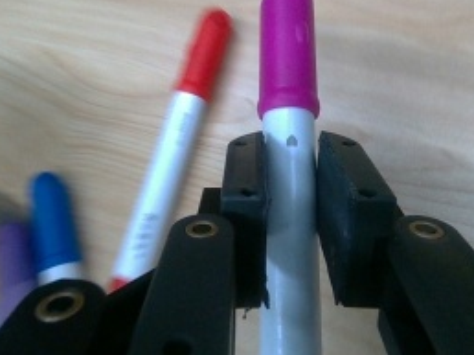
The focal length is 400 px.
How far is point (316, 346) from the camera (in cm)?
8.9
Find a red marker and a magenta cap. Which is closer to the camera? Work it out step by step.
Red marker: pixel (136, 258), depth: about 16.0 cm
Magenta cap: pixel (287, 54), depth: about 11.6 cm
Depths: 11.6 < 16.0
Closer: magenta cap
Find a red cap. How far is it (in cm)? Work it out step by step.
Pixel: (206, 48)
Opposite edges: (192, 47), (221, 57)
Span in the image = sqrt((221 - 192)^2 + (57 - 47)^2) = 31 px
Real span: about 1.4 cm
Depth = focal length * real span / span in the image = 400 * 1.4 / 31 = 18.1 cm
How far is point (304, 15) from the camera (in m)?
0.124
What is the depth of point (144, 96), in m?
0.202
